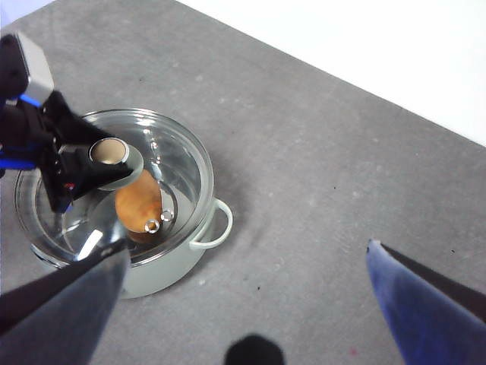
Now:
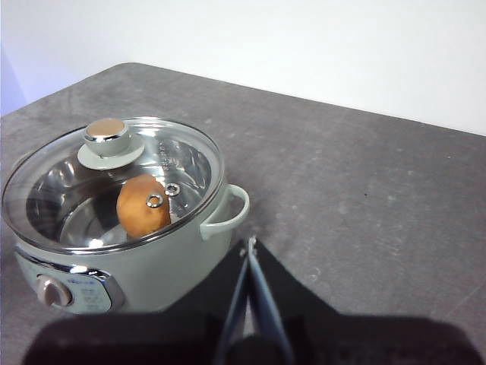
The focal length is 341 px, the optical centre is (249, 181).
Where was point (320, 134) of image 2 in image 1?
[307, 110]
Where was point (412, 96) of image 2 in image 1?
[402, 83]
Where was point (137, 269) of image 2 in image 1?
[136, 276]
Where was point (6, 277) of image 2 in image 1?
[14, 242]
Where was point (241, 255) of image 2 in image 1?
on the gripper
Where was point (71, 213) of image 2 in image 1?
hidden
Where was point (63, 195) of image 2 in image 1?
hidden
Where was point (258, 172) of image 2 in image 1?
[243, 152]
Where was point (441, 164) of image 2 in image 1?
[408, 162]
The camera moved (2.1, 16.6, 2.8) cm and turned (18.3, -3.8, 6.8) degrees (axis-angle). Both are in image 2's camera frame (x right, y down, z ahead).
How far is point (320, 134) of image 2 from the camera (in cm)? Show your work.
Match in image 1: (307, 110)
Lens distortion: small
Corrected for the turn = (307, 110) rotated by (-18.3, 3.8, -6.8) degrees = (327, 212)
Parallax in y = 212 - 134 = 78 px
Pixels from centre = 212 - 181 = 31 px
Depth = (focal length · move down - pixels from centre · move ahead) / parallax = (341 · 16.6 - 31 · 2.8) / 78 = (5660.6 - 86.8) / 78 = 5573.8 / 78 = 71.5 cm
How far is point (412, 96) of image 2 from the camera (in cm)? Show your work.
Match in image 1: (402, 83)
Lens distortion: small
Corrected for the turn = (402, 83) rotated by (-18.3, 3.8, -6.8) degrees = (416, 175)
Parallax in y = 175 - 96 = 79 px
Pixels from centre = 175 - 181 = -6 px
Depth = (focal length · move down - pixels from centre · move ahead) / parallax = (341 · 16.6 - (-6) · 2.8) / 79 = (5660.6 - (-16.8)) / 79 = 5677.4 / 79 = 71.9 cm
